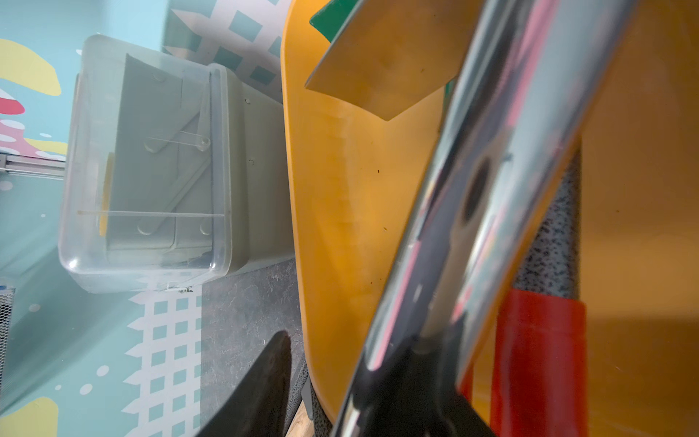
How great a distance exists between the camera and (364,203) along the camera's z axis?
24.6 centimetres

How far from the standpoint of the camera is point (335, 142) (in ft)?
0.848

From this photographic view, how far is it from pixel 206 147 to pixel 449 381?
0.848 ft

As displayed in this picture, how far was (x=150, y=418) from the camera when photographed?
0.620 metres

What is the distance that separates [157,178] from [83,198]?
4.7cm

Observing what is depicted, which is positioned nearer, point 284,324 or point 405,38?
point 405,38

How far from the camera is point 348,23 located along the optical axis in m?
0.122

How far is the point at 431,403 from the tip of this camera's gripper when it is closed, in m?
0.042

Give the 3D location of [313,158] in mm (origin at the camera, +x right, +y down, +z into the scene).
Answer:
(-29, -48, 238)

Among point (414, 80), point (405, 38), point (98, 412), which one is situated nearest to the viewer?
point (405, 38)

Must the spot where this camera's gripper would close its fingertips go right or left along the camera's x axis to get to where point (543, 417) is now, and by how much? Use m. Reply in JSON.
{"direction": "right", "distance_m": 0.062}

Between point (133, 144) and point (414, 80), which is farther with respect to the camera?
point (133, 144)

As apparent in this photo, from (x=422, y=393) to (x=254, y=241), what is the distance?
0.214 metres

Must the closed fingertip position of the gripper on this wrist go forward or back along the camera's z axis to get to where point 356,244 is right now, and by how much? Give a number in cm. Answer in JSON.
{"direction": "forward", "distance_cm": 14.7}

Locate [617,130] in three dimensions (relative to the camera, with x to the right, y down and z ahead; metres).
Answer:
(0.141, -0.039, 0.125)

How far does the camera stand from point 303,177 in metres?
0.227

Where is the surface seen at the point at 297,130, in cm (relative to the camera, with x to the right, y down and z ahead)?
(-4.4, -7.3, 23.5)

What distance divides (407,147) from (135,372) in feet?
2.713

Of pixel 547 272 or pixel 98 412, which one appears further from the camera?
pixel 98 412

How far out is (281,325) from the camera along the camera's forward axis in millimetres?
362

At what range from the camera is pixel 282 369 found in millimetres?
85

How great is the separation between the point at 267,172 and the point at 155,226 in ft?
0.368

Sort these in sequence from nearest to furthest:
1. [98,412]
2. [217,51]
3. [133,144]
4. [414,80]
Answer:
[414,80], [133,144], [217,51], [98,412]

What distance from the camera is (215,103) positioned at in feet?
0.827

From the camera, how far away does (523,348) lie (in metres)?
0.083

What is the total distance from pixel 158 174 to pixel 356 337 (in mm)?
218

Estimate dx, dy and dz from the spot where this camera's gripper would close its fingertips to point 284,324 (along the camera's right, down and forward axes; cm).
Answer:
(-8.6, 10.3, 26.0)
